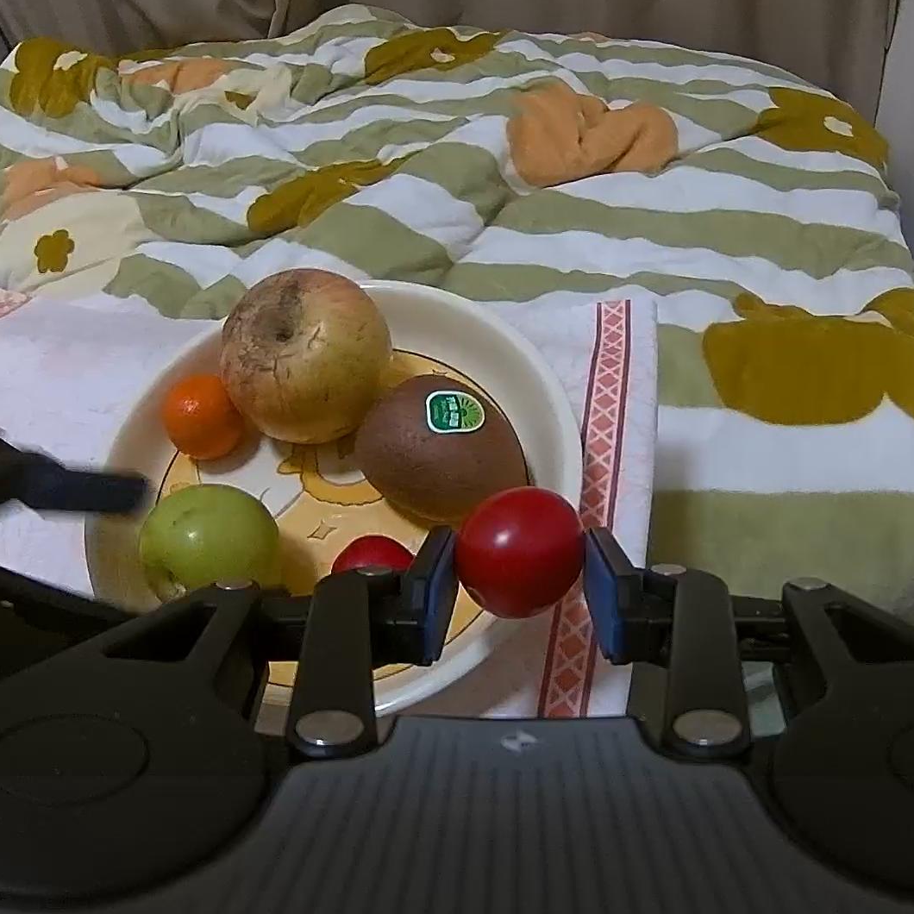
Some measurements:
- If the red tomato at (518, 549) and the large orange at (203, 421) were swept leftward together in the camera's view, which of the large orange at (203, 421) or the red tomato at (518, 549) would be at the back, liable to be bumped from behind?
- the red tomato
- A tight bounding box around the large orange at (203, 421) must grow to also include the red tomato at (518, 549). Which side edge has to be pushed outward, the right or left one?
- right
